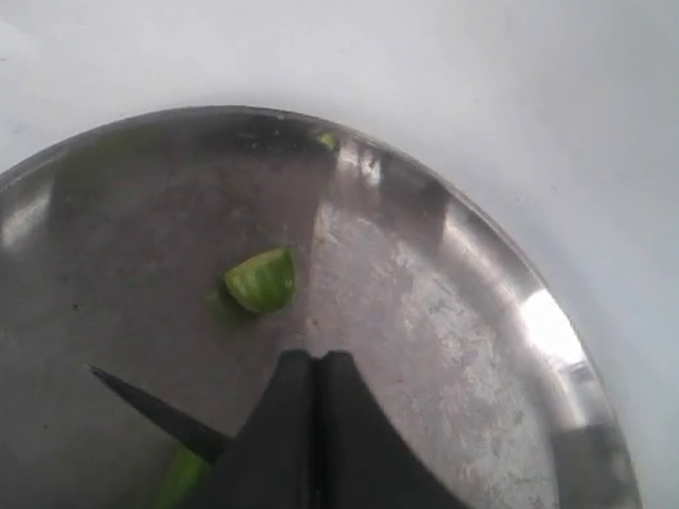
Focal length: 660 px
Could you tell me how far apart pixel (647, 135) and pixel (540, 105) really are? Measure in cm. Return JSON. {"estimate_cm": 8.1}
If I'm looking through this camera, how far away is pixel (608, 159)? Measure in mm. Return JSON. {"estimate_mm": 360}
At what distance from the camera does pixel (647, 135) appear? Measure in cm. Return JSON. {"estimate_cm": 38.8}
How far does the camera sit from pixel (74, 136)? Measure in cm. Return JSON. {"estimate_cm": 20.4}
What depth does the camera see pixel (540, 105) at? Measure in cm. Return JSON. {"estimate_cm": 34.9}
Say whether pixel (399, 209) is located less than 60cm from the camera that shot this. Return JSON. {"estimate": true}
